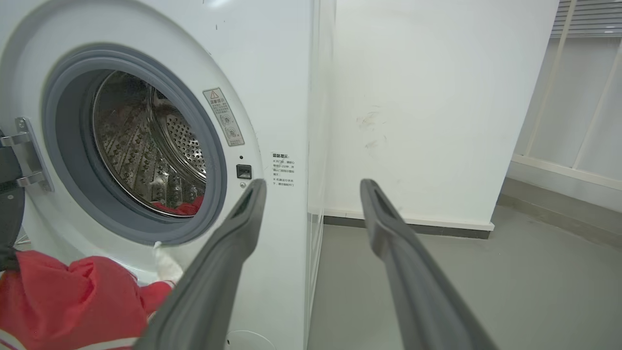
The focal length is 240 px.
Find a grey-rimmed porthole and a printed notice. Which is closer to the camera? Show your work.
Grey-rimmed porthole: pixel (132, 144), depth ≈ 69.7 cm
Printed notice: pixel (215, 96), depth ≈ 32.5 cm
Comparison: 32.5 < 69.7
Closer to the camera: printed notice
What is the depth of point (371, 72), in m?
0.84
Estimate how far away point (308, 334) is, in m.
0.60
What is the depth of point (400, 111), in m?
0.87
